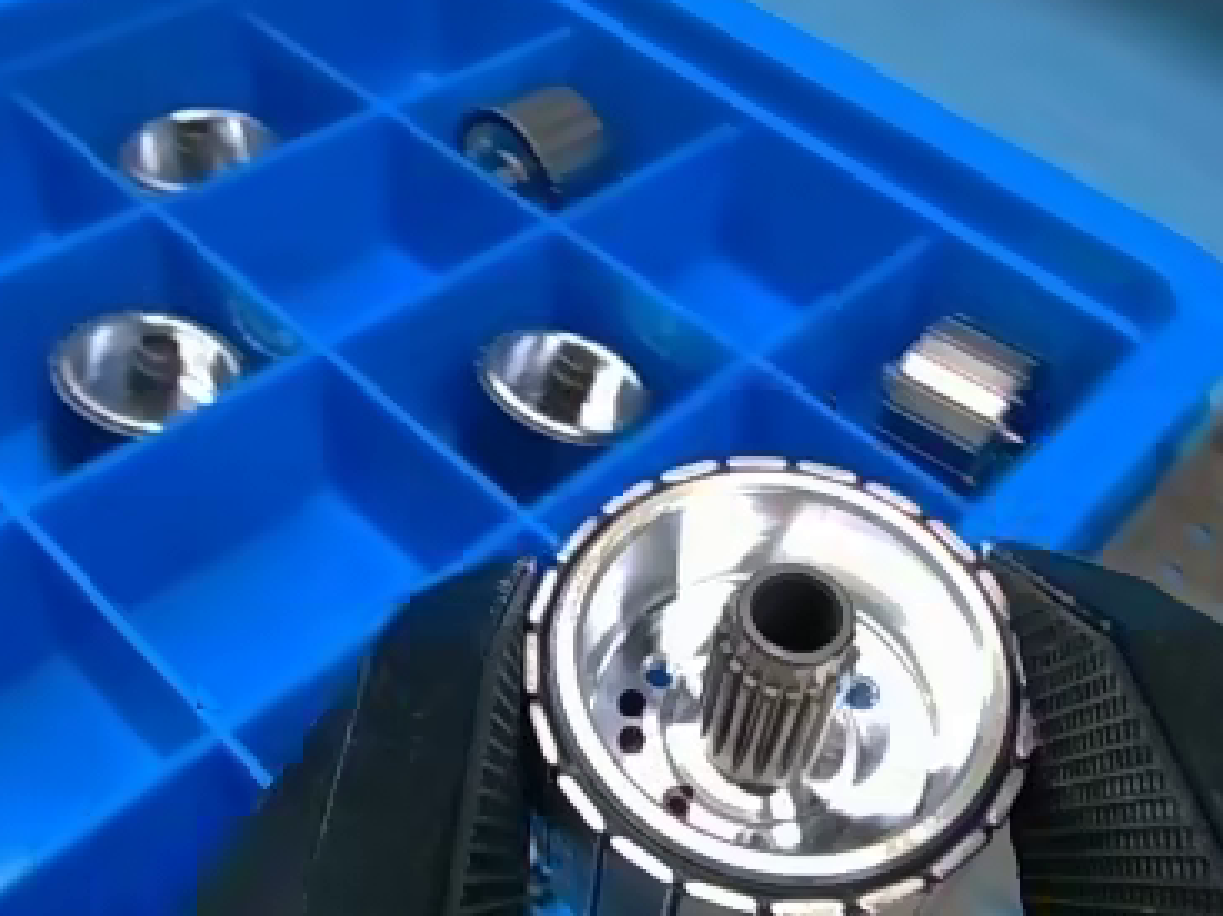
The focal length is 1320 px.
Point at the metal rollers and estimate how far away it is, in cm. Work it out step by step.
Location: (774, 724)
Opposite edges: (535, 748), (1024, 715)
Size in the image = √((1024 − 535)² + (748 − 715)²) = 490 px
True size ≈ 3.2 cm
Depth = focal length × true size ÷ size in the image = 1320 × 3.2 ÷ 490 = 8.6 cm
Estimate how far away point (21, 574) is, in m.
0.205
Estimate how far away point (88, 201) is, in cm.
26.5
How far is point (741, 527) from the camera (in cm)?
9.6
